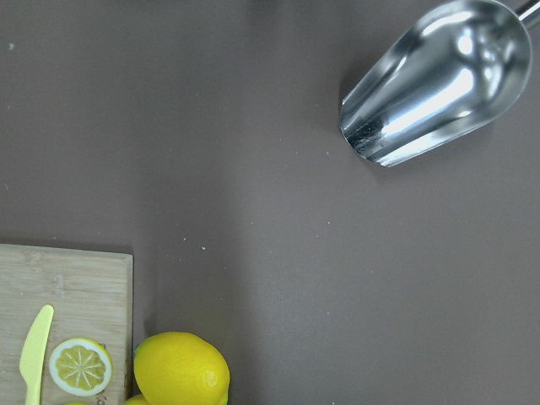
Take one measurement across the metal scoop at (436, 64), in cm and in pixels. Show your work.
True span ≈ 9.8 cm
Edges: (406, 32), (490, 122)
Apparent span = √((490 - 406)² + (122 - 32)²) = 123 px
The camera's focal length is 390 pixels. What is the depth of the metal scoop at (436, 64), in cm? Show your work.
Distance = focal length · true span / apparent span = 390 · 9.8 / 123 = 31.1 cm
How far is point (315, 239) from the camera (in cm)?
36.0
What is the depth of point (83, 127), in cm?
35.4
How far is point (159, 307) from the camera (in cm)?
37.5
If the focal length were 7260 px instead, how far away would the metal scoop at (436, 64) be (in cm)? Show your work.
Distance = focal length · true span / apparent span = 7260 · 9.8 / 123 = 578.4 cm
